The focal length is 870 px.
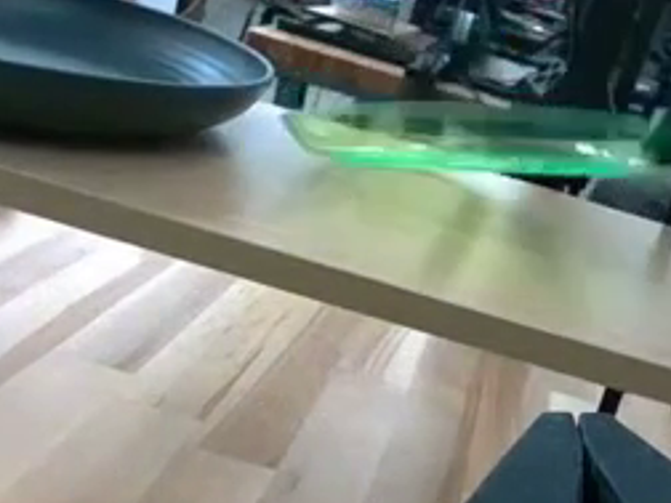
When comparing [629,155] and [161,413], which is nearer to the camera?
[629,155]

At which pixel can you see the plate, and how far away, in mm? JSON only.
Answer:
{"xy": [472, 134], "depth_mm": 326}

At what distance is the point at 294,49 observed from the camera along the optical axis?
5.604 feet

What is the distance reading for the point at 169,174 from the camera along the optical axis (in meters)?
0.30

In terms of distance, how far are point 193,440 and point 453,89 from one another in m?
1.38

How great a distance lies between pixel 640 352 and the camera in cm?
24.2

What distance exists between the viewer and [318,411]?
47.7cm

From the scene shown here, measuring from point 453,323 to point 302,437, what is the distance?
0.22 metres

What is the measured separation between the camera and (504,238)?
1.072 feet

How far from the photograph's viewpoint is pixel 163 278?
59.2 centimetres

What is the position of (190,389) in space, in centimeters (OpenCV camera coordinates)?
(-7.3, 7.3, 47.1)

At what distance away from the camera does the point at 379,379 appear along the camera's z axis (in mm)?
523

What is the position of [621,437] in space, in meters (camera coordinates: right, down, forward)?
(0.031, 0.020, 0.089)

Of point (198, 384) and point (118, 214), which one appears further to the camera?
point (198, 384)

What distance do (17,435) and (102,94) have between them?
0.617 ft

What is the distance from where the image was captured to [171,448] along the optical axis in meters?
0.42

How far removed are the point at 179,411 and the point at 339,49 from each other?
4.602 ft

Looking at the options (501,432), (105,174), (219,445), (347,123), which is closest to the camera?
(105,174)
